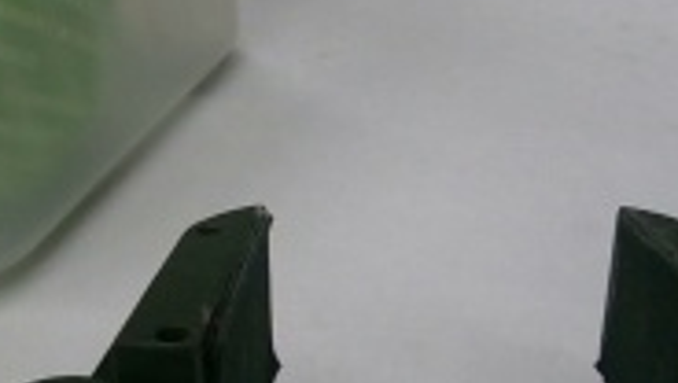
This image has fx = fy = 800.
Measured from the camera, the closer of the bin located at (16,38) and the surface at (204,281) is the surface at (204,281).
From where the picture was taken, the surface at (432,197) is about 196 mm away.
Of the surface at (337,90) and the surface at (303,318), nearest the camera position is the surface at (303,318).
